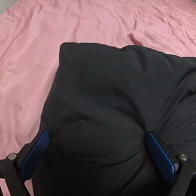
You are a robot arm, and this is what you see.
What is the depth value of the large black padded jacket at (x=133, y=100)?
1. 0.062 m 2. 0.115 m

2

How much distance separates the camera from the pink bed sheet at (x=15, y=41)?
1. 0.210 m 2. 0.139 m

1

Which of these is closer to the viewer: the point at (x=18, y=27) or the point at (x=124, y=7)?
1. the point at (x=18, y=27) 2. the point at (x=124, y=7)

1

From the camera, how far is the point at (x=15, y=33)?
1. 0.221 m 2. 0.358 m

1

